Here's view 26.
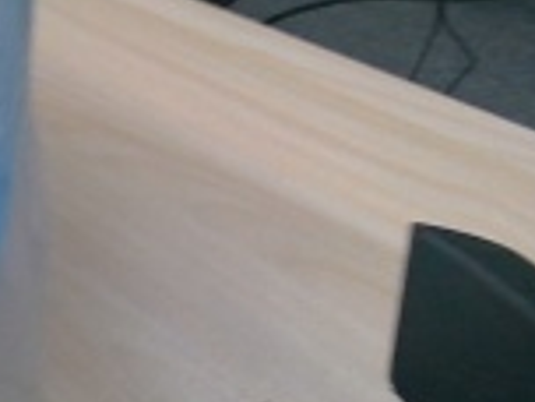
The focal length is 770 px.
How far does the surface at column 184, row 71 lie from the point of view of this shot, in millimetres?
Roughly 373mm from the viewpoint.
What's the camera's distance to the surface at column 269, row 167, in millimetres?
The camera is 329mm from the surface at column 269, row 167.
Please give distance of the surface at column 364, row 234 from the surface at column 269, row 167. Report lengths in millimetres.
approx 50mm
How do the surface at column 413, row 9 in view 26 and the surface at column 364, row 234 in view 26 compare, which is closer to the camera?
Looks like the surface at column 364, row 234 in view 26.
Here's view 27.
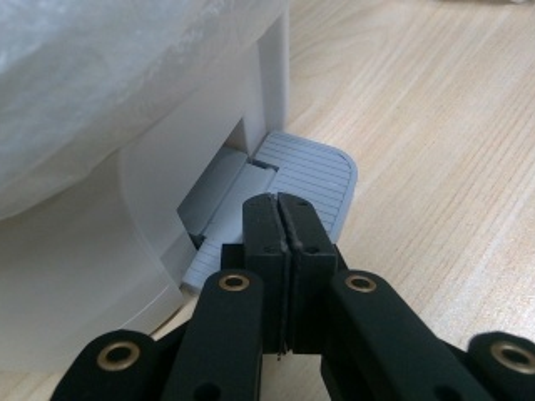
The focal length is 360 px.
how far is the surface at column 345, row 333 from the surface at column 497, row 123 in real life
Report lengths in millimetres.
Best guess: 129mm.
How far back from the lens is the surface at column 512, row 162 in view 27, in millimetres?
138mm, roughly.
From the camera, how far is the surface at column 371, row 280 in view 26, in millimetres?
That's 291mm.
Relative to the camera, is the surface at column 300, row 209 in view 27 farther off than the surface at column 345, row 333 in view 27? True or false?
True
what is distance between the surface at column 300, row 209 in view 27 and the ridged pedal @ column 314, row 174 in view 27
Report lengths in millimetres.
roughly 40mm
